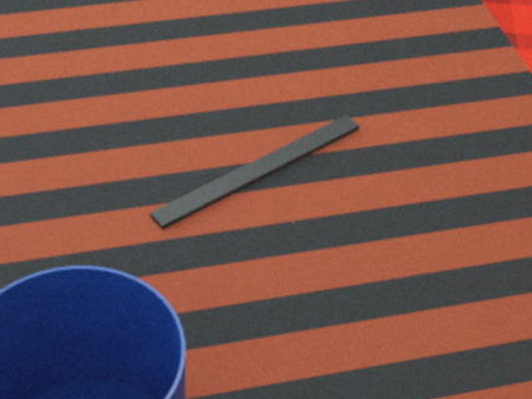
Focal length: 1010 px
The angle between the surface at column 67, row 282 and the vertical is 1°.
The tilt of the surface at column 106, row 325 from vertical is 2°.
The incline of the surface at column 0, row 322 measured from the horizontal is 89°.
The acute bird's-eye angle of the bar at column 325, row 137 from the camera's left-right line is 38°.
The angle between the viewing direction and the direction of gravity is 45°.
